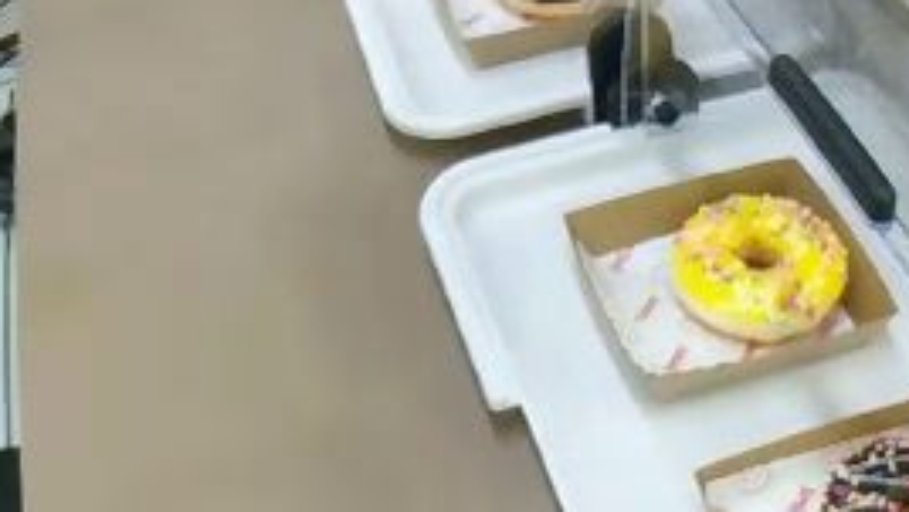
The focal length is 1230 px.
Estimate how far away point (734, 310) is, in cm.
62.7
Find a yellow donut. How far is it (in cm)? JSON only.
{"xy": [764, 266], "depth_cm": 65.4}
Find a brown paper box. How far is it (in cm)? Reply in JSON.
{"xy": [605, 228], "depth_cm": 68.2}
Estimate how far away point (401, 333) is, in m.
0.673
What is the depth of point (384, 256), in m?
0.711
